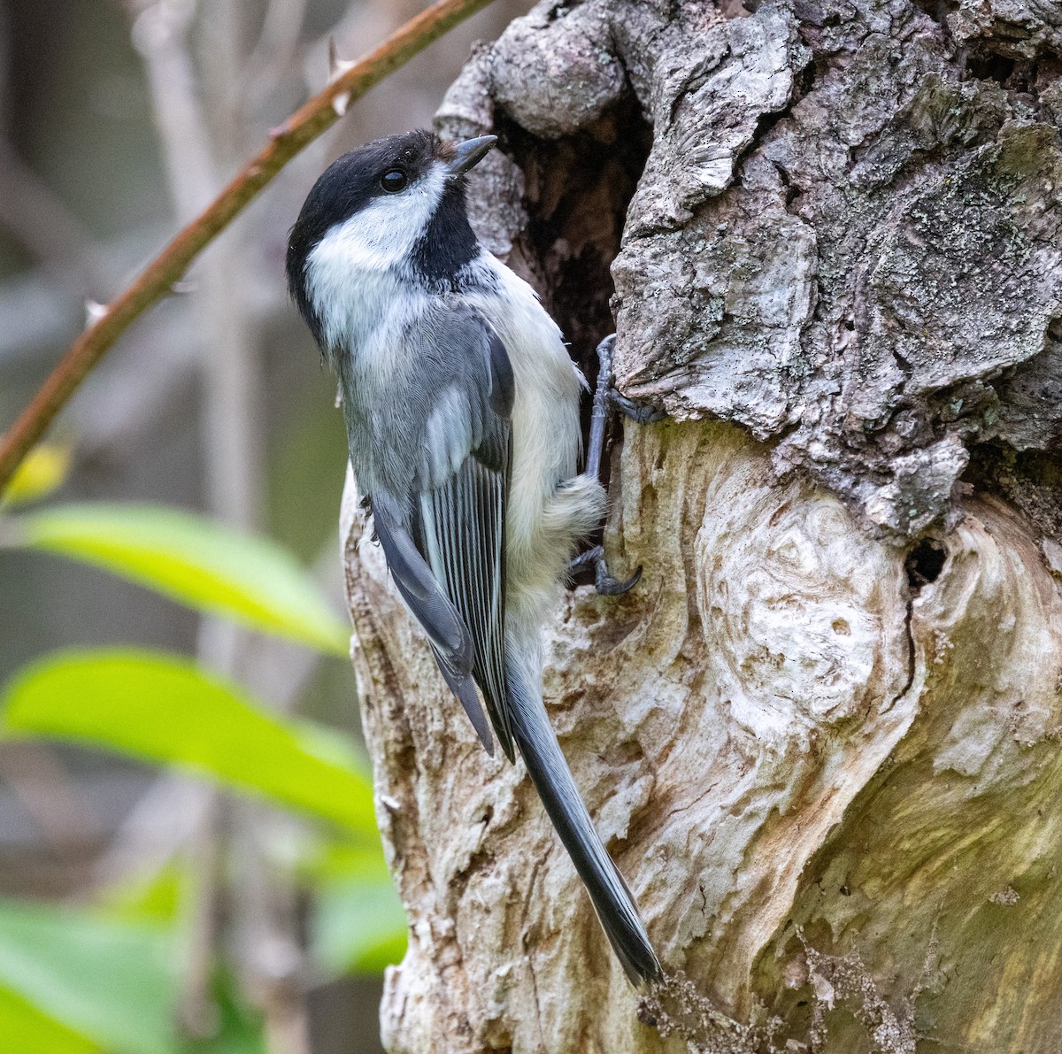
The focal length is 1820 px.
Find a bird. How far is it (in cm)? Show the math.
Pixel: (458, 449)
Opposite edges: (370, 142), (637, 984)
Span in the image = √((637 − 370)² + (984 − 142)²) = 883 px
Actual span ≈ 12.2 cm
Distance from the camera = focal length × actual span ÷ span in the image = 1820 × 12.2 ÷ 883 = 25.1 cm
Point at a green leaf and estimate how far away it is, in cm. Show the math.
Pixel: (193, 565)
Opposite edges: (21, 517), (350, 634)
Span in the image = √((350 − 21)² + (634 − 517)²) = 349 px
Actual span ≈ 5.1 cm
Distance from the camera = focal length × actual span ÷ span in the image = 1820 × 5.1 ÷ 349 = 26.6 cm
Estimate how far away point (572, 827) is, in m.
0.216
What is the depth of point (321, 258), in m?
0.266
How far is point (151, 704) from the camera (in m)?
0.265
